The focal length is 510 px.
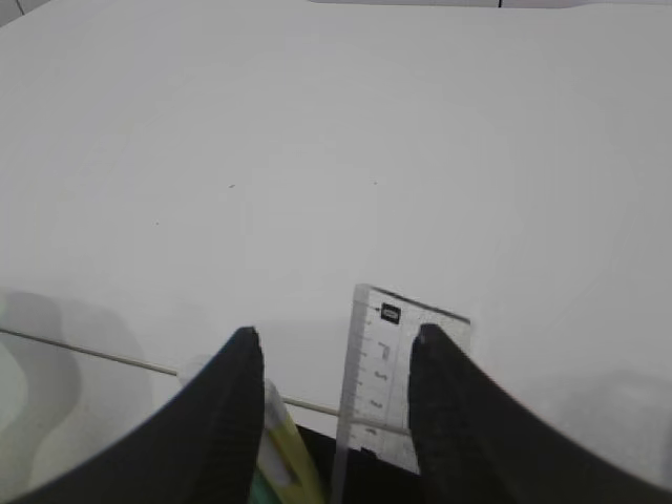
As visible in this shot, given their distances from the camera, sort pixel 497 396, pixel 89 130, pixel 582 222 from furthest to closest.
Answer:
pixel 89 130 → pixel 582 222 → pixel 497 396

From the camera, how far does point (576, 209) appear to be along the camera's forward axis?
1.210ft

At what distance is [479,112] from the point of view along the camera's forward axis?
1.557 feet

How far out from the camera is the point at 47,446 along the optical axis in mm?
270

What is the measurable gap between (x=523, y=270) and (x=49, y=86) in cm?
55.7

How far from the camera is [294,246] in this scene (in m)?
0.37

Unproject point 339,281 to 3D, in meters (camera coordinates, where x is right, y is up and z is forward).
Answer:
(0.001, -0.033, 0.337)

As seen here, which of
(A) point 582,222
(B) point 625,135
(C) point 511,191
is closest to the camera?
(A) point 582,222

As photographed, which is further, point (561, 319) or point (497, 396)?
point (561, 319)

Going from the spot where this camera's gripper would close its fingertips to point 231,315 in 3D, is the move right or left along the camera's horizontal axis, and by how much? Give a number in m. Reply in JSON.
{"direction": "left", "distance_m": 0.066}

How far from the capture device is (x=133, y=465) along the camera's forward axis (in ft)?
0.22

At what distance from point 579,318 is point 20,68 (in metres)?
0.68

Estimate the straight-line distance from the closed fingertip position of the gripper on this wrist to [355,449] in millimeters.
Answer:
51

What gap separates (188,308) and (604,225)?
0.932ft

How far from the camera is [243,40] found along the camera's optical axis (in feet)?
2.12

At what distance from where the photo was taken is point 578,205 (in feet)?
1.22

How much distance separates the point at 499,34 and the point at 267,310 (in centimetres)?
44.8

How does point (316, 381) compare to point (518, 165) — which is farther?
point (518, 165)

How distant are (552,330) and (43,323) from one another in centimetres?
31.4

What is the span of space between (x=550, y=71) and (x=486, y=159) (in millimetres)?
167

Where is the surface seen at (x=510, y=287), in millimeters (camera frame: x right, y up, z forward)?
(108, -35, 322)

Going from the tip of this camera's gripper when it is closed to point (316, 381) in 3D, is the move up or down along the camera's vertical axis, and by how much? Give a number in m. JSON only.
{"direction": "down", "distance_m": 0.057}

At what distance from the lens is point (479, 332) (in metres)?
0.30

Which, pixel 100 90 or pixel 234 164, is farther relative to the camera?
pixel 100 90

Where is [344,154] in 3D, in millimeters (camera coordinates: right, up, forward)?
(6, 66, 445)

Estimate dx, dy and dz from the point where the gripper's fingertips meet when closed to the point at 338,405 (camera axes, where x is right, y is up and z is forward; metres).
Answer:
(0.002, -0.067, 0.151)

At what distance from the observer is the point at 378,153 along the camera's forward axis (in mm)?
442
